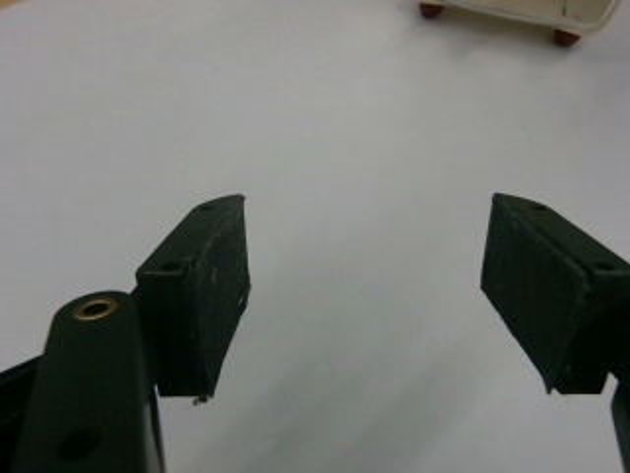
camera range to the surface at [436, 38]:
0.287 metres
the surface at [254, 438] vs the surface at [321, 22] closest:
the surface at [254, 438]
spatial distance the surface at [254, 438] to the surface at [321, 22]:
0.266 metres
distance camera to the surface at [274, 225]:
0.209 metres
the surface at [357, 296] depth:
0.189 metres
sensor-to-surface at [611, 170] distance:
0.224 metres
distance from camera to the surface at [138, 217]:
0.212 metres
